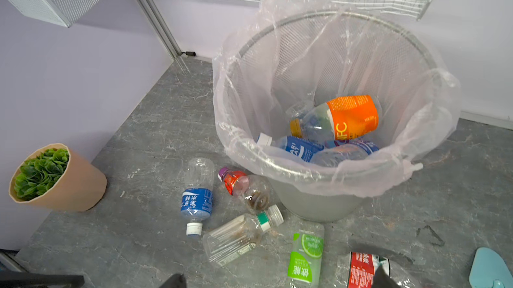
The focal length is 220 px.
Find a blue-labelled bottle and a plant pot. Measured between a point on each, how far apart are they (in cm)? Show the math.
Blue-labelled bottle: at (196, 207), depth ≈ 46.4 cm
Plant pot: at (79, 188), depth ≈ 51.0 cm
Gap across the image ≈ 29.3 cm
Depth gap = 51.0 - 46.4 = 4.6 cm
Distance = sqrt(gap across the image^2 + depth gap^2) = sqrt(29.3^2 + 4.6^2) = 29.7 cm
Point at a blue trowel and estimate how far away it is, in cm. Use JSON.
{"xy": [493, 282], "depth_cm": 36.3}
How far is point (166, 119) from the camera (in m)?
0.671
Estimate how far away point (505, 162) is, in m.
0.472
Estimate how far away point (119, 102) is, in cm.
71.0
